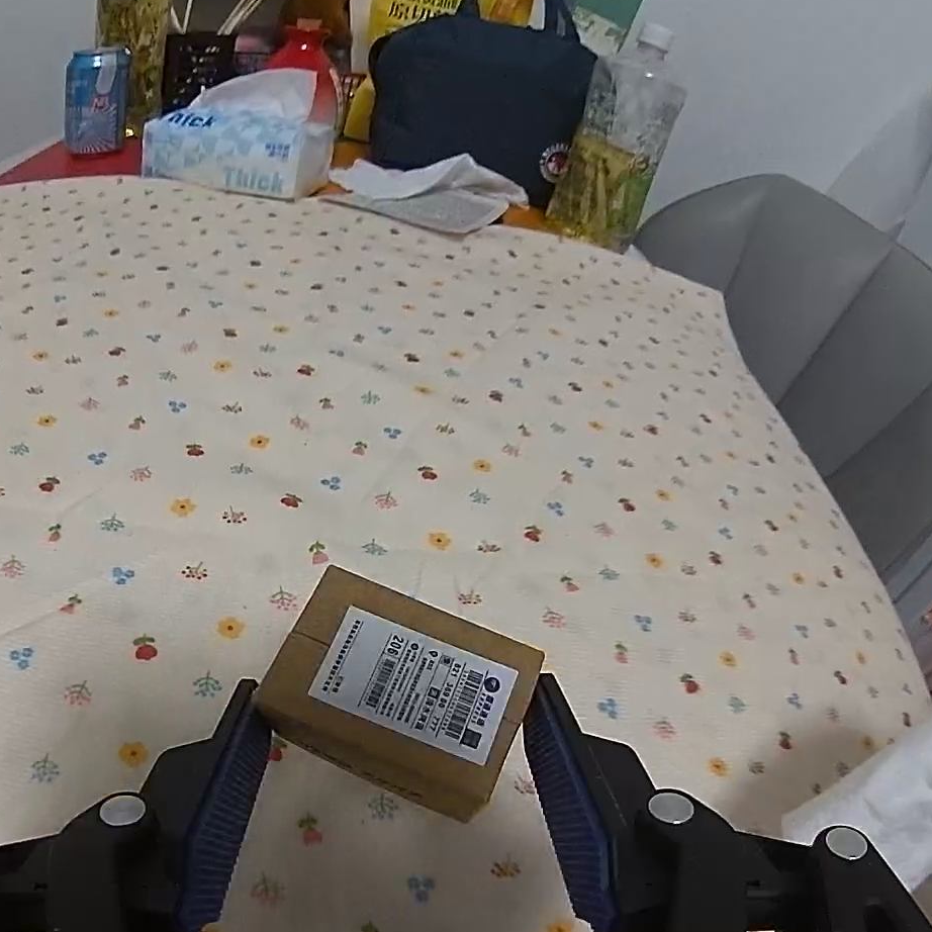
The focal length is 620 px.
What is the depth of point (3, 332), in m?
0.253
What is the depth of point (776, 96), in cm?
68.4
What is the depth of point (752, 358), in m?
0.613
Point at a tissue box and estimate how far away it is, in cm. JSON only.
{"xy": [239, 150], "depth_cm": 38.8}
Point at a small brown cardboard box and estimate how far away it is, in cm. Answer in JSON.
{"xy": [452, 688], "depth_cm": 10.8}
